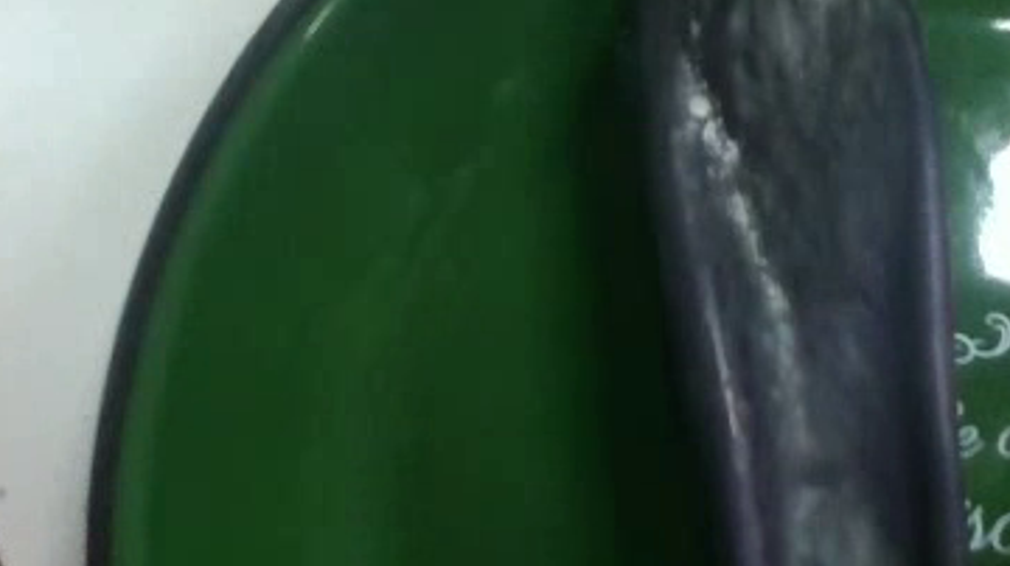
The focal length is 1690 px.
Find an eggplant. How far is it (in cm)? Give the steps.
Pixel: (820, 455)
Edges: (710, 485), (955, 461)
Size in the image = √((955 - 710)² + (485 - 461)²) = 246 px
Physical size ≈ 3.0 cm
Distance from the camera = focal length · physical size / size in the image = 1690 · 3.0 / 246 = 20.6 cm
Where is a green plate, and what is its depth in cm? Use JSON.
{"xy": [374, 455], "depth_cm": 23.4}
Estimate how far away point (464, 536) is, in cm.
23.7
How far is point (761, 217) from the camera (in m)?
0.212
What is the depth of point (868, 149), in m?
0.214
